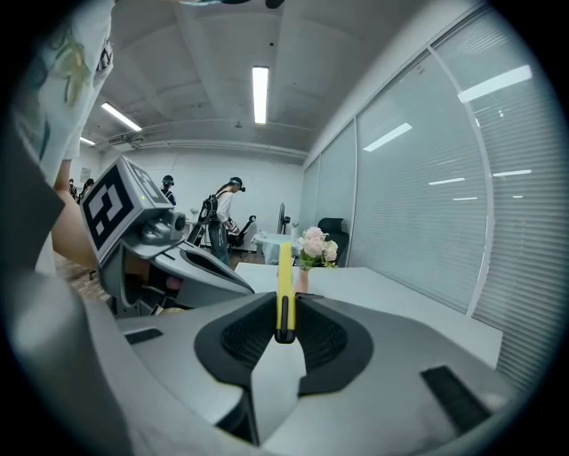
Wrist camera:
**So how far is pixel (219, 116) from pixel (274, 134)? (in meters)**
About 1.63 metres

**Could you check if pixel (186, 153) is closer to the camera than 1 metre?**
No

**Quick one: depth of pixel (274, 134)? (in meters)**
About 3.34 metres

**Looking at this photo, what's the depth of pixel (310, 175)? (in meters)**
About 2.89 metres

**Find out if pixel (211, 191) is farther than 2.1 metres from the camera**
Yes

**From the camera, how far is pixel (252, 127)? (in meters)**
About 3.21 metres

